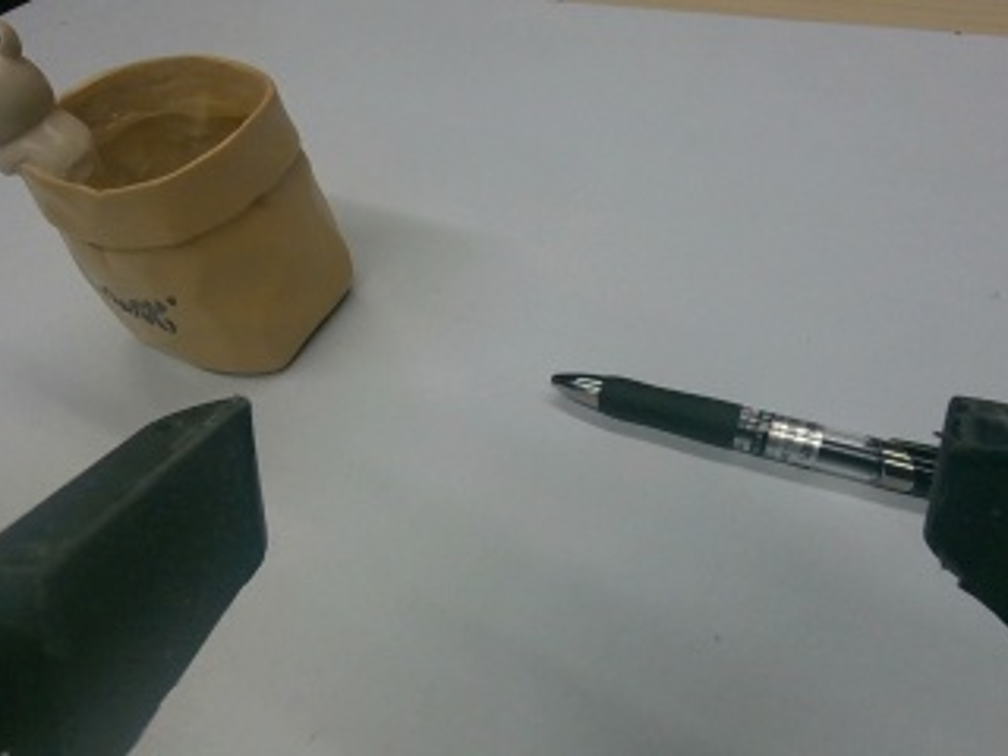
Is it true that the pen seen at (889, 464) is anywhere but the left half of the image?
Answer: Yes
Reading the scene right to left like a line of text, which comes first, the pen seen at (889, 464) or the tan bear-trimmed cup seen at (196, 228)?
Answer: The pen
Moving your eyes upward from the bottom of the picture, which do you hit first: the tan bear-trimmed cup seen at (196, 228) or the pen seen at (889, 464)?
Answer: The pen
